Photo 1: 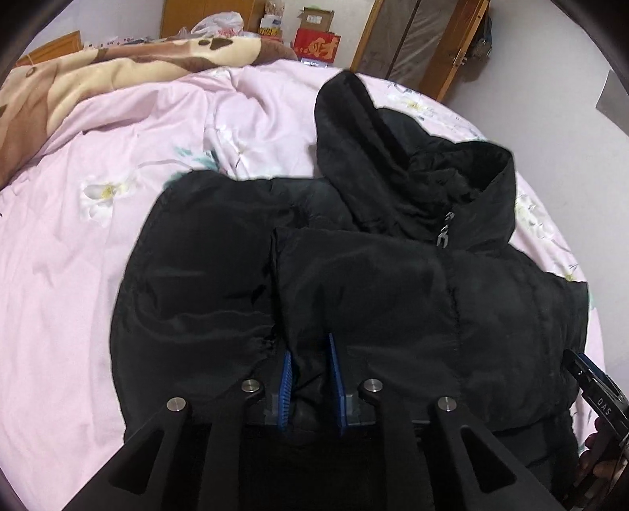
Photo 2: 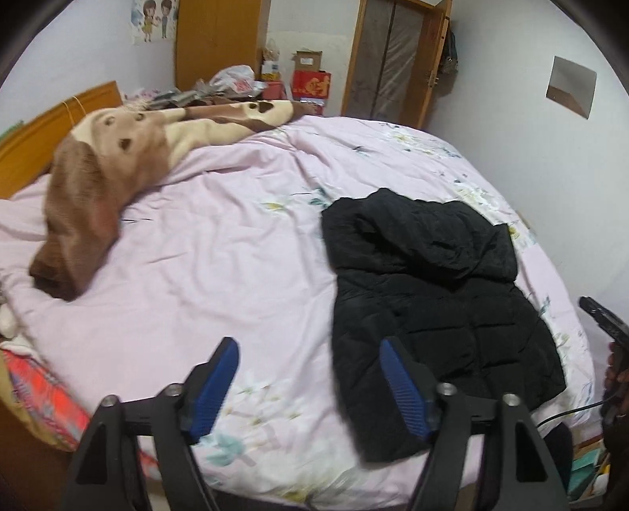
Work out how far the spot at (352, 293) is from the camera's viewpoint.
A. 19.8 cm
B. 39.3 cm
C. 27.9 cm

B

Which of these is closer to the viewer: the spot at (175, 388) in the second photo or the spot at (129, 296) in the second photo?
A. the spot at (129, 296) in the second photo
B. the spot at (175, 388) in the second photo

B

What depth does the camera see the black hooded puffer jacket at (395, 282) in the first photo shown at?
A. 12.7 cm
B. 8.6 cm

A

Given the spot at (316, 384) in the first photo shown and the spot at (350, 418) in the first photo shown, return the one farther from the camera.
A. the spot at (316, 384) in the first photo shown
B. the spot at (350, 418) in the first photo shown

A

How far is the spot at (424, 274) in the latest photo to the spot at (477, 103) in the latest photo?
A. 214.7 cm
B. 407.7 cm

A

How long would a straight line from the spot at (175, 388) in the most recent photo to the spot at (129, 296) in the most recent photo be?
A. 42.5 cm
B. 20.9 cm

A

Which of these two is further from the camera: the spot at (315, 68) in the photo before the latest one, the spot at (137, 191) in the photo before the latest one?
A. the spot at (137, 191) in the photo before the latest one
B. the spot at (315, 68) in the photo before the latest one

B

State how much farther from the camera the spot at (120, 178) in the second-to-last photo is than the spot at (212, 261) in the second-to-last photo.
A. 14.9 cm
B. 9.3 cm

B

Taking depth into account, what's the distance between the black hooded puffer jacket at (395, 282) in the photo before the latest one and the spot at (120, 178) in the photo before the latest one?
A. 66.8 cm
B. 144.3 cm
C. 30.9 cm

C

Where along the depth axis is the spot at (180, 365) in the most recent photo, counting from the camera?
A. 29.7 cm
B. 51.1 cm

A

